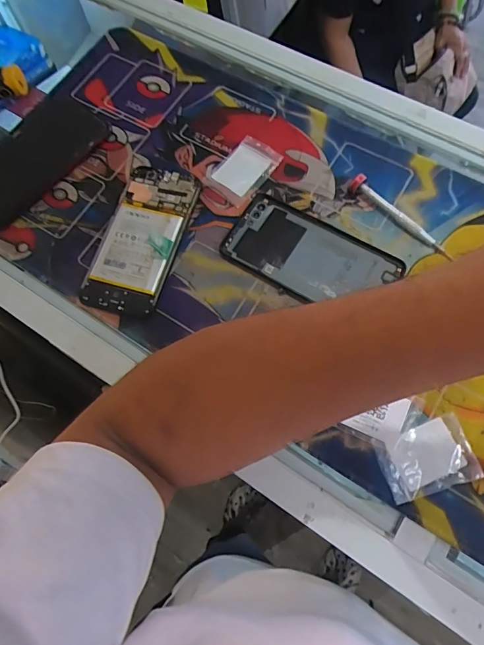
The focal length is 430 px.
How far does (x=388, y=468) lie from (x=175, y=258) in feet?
0.821

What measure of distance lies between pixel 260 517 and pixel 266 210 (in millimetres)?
1083

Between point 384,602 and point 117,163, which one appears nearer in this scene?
point 117,163

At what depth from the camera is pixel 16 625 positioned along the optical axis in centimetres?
16.1

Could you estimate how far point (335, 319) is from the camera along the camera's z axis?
0.616 ft

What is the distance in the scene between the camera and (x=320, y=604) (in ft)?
1.148

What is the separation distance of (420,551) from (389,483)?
5.1 cm

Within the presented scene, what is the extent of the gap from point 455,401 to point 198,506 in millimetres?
1035

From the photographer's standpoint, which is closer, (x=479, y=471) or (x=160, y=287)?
(x=479, y=471)

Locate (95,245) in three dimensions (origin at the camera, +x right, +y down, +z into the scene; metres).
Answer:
(-0.137, -0.073, 0.401)

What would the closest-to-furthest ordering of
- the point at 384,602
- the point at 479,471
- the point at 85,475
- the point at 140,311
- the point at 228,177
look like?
the point at 85,475 → the point at 479,471 → the point at 140,311 → the point at 228,177 → the point at 384,602

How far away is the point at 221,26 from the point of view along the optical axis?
18.96 inches

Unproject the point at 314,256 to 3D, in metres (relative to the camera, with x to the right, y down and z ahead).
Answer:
(0.066, -0.060, 0.387)

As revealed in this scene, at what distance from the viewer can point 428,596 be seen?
30.2 centimetres

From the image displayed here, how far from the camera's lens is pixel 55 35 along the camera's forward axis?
74.7 cm

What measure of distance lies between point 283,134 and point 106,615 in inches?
16.34

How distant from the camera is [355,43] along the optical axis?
3.399 ft

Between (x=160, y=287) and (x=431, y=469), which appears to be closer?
(x=431, y=469)

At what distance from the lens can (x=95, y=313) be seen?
37.8cm

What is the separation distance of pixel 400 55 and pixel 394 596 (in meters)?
1.409

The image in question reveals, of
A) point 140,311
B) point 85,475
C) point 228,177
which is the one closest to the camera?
point 85,475

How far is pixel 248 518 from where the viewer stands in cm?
123.3

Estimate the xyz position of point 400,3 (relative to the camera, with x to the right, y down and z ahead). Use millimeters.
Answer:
(356, -716, 962)
